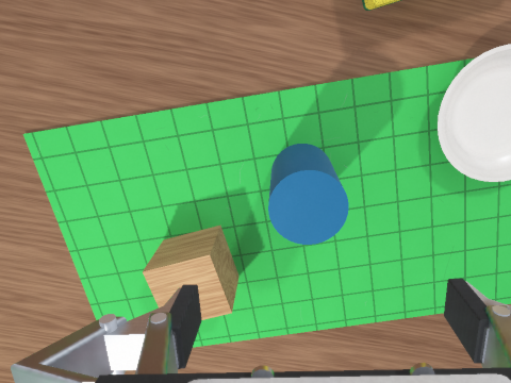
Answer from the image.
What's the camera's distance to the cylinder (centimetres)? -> I'd say 21.6 centimeters.
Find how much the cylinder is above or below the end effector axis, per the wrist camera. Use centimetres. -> Moving 0.8 centimeters up aligns it.
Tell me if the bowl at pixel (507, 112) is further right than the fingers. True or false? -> True.
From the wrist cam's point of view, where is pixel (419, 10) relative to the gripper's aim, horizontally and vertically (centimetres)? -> Approximately 7.7 centimeters right and 11.7 centimeters up.
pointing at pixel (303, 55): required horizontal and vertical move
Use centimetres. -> It needs 0.1 centimeters left and 8.7 centimeters up.
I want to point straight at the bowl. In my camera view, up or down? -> Up, in the image.
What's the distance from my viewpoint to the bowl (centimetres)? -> 26.9 centimeters, roughly.
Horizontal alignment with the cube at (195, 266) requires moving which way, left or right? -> Hmm, left.
